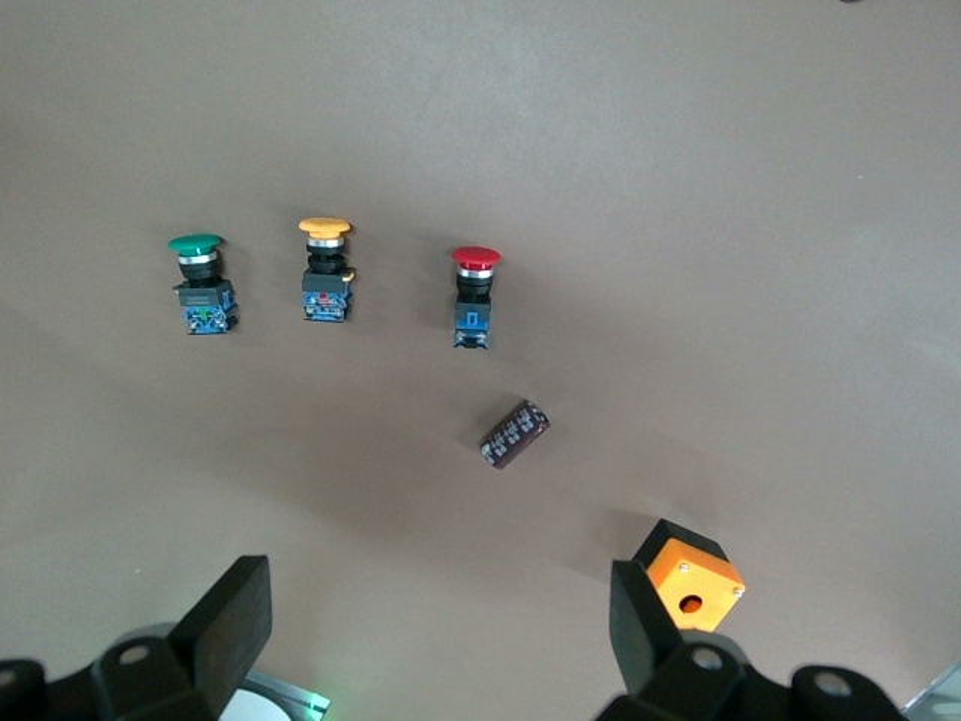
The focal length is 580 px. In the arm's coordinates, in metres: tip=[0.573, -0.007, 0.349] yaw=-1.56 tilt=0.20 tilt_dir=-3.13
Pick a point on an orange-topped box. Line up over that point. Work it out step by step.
Orange-topped box: pixel (689, 586)
Spot straight below the gripper: (465, 314)
Error right in the picture ≈ 0.196 m
Error up in the picture ≈ -0.248 m
Picture right, in the arm's axes = (cos(yaw), sin(yaw)) = (cos(-1.56), sin(-1.56)) = (0.011, -1.000)
Picture up, in the arm's axes = (-sin(yaw), cos(yaw)) = (1.000, 0.011)
Move = error right × picture right + error up × picture up = 0.196 × (0.011, -1.000) + (-0.248) × (1.000, 0.011) = (-0.246, -0.199) m
Target = tip + move = (0.573, -0.007) + (-0.246, -0.199) = (0.327, -0.206) m
Length of the move = √((-0.246)² + (-0.199)²) = 0.316 m
Lined up before moving (within 0.02 m)? 0.316 ≥ 0.02, so no
